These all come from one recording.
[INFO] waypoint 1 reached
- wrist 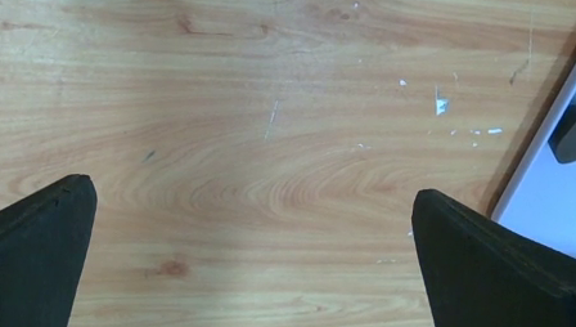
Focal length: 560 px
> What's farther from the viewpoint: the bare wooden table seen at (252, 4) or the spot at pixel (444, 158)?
The spot at pixel (444, 158) is further away.
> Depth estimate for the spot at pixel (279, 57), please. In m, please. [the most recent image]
About 0.266 m from the camera.
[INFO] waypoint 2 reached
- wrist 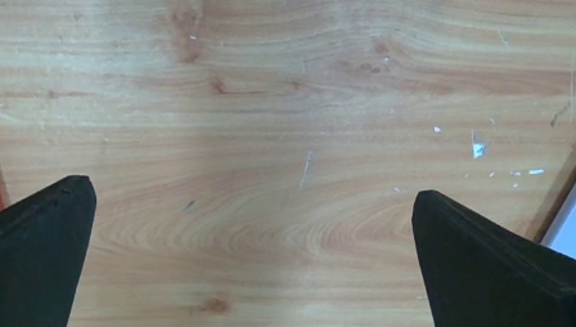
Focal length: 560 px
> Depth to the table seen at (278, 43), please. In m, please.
Estimated at 0.253 m.
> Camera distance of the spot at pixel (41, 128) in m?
I'd estimate 0.256 m.
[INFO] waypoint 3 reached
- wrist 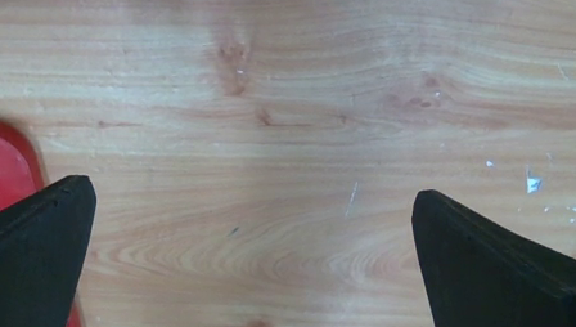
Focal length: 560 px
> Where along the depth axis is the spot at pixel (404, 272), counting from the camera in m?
I'd estimate 0.323 m.
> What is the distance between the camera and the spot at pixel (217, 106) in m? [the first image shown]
Roughly 0.271 m from the viewpoint.
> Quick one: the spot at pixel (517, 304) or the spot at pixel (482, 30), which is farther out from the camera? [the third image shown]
The spot at pixel (482, 30) lies farther out.
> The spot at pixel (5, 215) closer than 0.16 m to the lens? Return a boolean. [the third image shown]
true
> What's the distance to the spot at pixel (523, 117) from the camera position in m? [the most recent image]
0.272 m.
